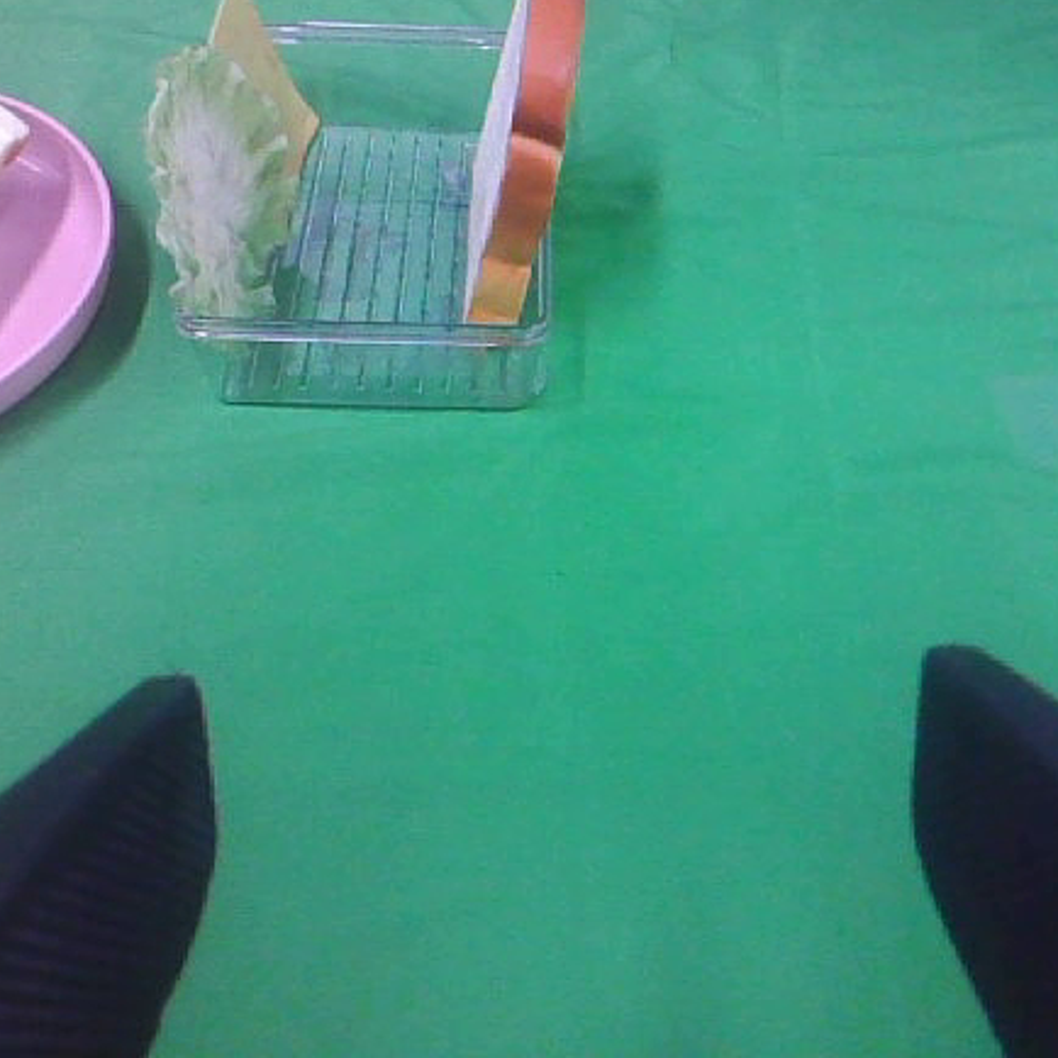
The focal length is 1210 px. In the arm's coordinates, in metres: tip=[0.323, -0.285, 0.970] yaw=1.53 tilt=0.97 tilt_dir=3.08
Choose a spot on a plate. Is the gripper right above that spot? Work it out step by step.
Plate: pixel (1, 301)
Where the gripper would land: below the image
Error right in the image ≈ -0.197 m
Error up in the image ≈ 0.273 m
Image right, in the arm's axes = (cos(yaw), sin(yaw)) = (cos(1.53), sin(1.53)) = (0.041, 0.999)
Image up, in the arm's axes = (-sin(yaw), cos(yaw)) = (-0.999, 0.041)
Move = error right · image right + error up · image up = -0.197 · (0.041, 0.999) + 0.273 · (-0.999, 0.041) = (-0.281, -0.186) m
Target = tip + move = (0.323, -0.285) + (-0.281, -0.186) = (0.042, -0.471) m
Distance to move = √((-0.281)² + (-0.186)²) = 0.337 m
Lined up (within 0.02 m)? 0.337 ≥ 0.02, so no
